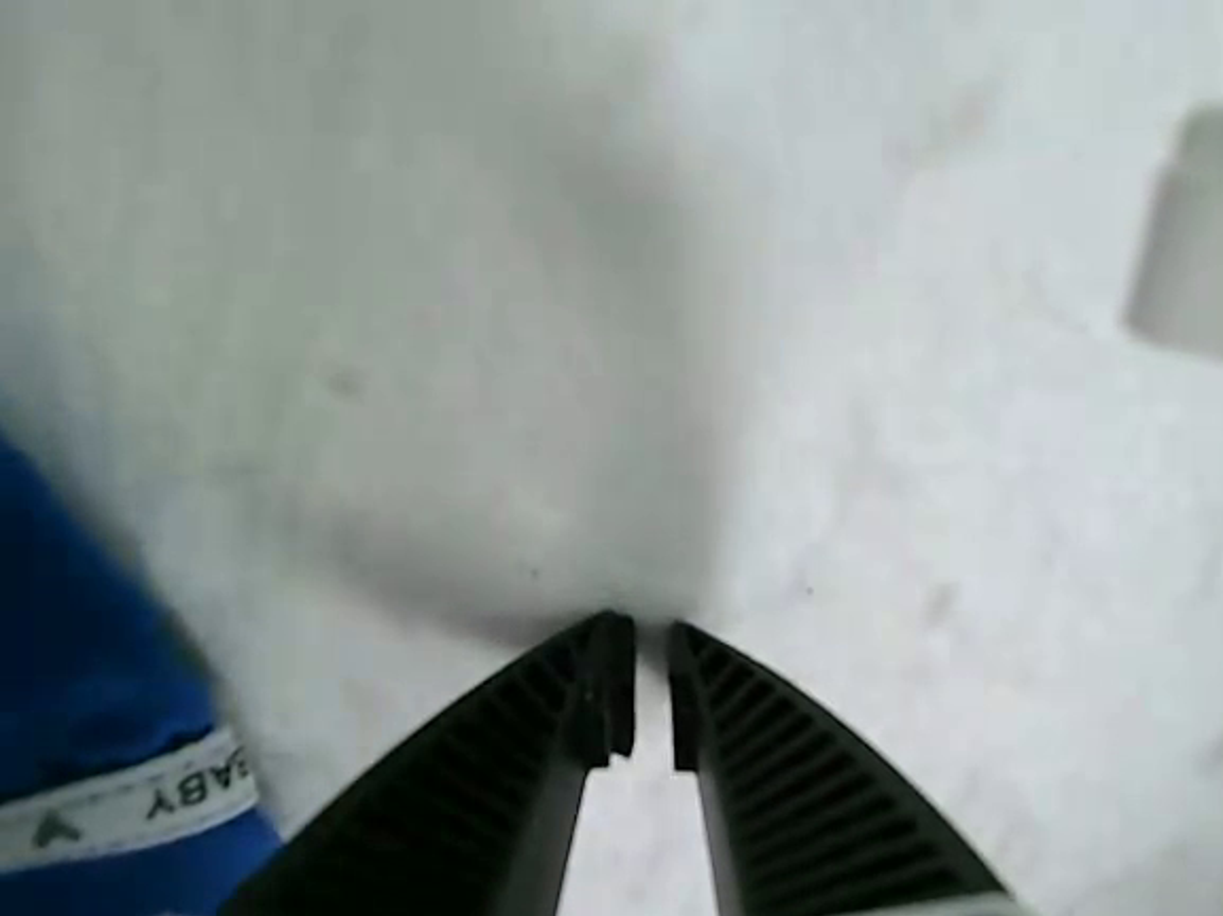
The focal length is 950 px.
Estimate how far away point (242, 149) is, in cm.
12.5
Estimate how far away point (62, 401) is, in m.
0.142
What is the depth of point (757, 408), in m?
0.144
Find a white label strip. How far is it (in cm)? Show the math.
Pixel: (172, 796)
Endpoints: (110, 775), (136, 849)
Size in pixels = √((136 - 110)² + (849 - 775)²) = 78 px
Real size ≈ 1.2 cm
Distance = focal length · real size / size in pixels = 950 · 1.2 / 78 = 14.6 cm
